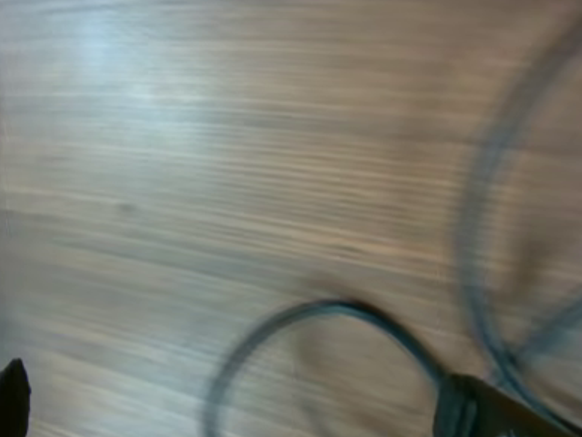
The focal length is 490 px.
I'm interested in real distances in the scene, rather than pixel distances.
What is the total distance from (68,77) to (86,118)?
0.073 feet

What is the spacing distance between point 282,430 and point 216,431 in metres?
0.04

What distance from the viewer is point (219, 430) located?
0.771 ft

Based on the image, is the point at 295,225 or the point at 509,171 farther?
the point at 295,225

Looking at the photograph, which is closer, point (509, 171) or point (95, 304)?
point (509, 171)

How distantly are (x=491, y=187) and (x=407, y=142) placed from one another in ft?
0.11

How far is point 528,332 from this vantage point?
0.616ft

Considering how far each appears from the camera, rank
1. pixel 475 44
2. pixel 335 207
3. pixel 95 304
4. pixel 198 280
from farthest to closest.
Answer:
pixel 95 304
pixel 198 280
pixel 335 207
pixel 475 44

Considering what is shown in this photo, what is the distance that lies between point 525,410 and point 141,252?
0.19 metres

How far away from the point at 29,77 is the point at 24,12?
0.03m

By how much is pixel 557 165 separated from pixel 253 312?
13.1 centimetres

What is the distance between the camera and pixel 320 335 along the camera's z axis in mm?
211

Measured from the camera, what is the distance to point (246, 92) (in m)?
0.20

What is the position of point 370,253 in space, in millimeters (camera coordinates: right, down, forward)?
(31, 14, 199)

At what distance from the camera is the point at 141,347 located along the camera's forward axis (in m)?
0.24

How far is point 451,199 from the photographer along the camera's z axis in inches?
7.37

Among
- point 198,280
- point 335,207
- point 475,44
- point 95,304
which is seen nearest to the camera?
point 475,44

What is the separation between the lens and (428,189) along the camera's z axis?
0.619 feet

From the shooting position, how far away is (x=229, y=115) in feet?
0.67

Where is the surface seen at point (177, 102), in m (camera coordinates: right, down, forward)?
(-0.051, -0.051, 0.211)

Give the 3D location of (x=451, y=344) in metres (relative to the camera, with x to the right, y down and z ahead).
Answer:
(0.062, 0.049, 0.196)

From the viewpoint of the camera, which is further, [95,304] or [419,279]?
[95,304]

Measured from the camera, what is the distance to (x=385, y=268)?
19.8 cm
